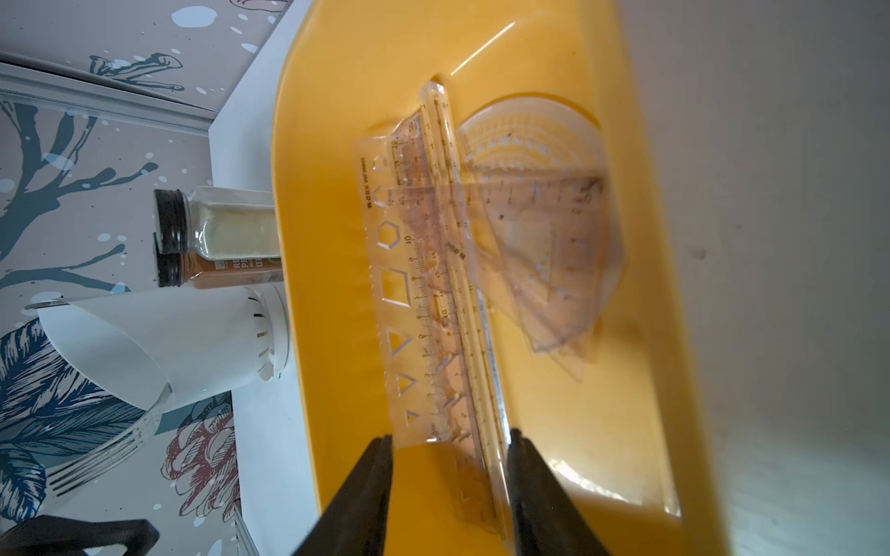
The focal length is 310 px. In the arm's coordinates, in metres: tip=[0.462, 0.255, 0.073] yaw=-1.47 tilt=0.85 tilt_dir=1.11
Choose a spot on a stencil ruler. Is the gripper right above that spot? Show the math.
Stencil ruler: pixel (410, 299)
Spot straight below the gripper: (538, 395)
Error right in the image ≈ -0.069 m
Error up in the image ≈ 0.034 m
Image right, in the arm's axes = (cos(yaw), sin(yaw)) = (cos(-1.47), sin(-1.47)) = (0.101, -0.995)
Image up, in the arm's axes = (-sin(yaw), cos(yaw)) = (0.995, 0.101)
Move = error right × image right + error up × image up = -0.069 × (0.101, -0.995) + 0.034 × (0.995, 0.101) = (0.027, 0.072) m
Goal = tip + move = (0.462, 0.255) + (0.027, 0.072) = (0.489, 0.327) m
Length of the move = √(0.027² + 0.072²) = 0.077 m
Lined up (within 0.02 m)? 0.077 ≥ 0.02, so no
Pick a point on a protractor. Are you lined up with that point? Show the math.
Protractor: pixel (535, 139)
Spot straight below the gripper: (538, 395)
Error right in the image ≈ 0.000 m
Error up in the image ≈ 0.100 m
Image right, in the arm's axes = (cos(yaw), sin(yaw)) = (cos(-1.47), sin(-1.47)) = (0.101, -0.995)
Image up, in the arm's axes = (-sin(yaw), cos(yaw)) = (0.995, 0.101)
Move = error right × image right + error up × image up = 0.000 × (0.101, -0.995) + 0.100 × (0.995, 0.101) = (0.100, 0.010) m
Goal = tip + move = (0.462, 0.255) + (0.100, 0.010) = (0.562, 0.265) m
Length of the move = √(0.100² + 0.010²) = 0.100 m
Lined up (within 0.02 m)? 0.100 ≥ 0.02, so no
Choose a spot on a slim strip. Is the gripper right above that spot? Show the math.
Slim strip: pixel (470, 312)
Spot straight below the gripper: (538, 395)
Error right in the image ≈ -0.036 m
Error up in the image ≈ 0.030 m
Image right, in the arm's axes = (cos(yaw), sin(yaw)) = (cos(-1.47), sin(-1.47)) = (0.101, -0.995)
Image up, in the arm's axes = (-sin(yaw), cos(yaw)) = (0.995, 0.101)
Move = error right × image right + error up × image up = -0.036 × (0.101, -0.995) + 0.030 × (0.995, 0.101) = (0.026, 0.039) m
Goal = tip + move = (0.462, 0.255) + (0.026, 0.039) = (0.488, 0.294) m
Length of the move = √(0.026² + 0.039²) = 0.047 m
Lined up (within 0.02 m)? 0.047 ≥ 0.02, so no
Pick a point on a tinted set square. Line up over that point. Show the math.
Tinted set square: pixel (554, 270)
Spot straight below the gripper: (538, 395)
Error right in the image ≈ 0.008 m
Error up in the image ≈ 0.051 m
Image right, in the arm's axes = (cos(yaw), sin(yaw)) = (cos(-1.47), sin(-1.47)) = (0.101, -0.995)
Image up, in the arm's axes = (-sin(yaw), cos(yaw)) = (0.995, 0.101)
Move = error right × image right + error up × image up = 0.008 × (0.101, -0.995) + 0.051 × (0.995, 0.101) = (0.052, -0.003) m
Goal = tip + move = (0.462, 0.255) + (0.052, -0.003) = (0.514, 0.252) m
Length of the move = √(0.052² + (-0.003)²) = 0.052 m
Already lined up (within 0.02 m)? 0.052 ≥ 0.02, so no
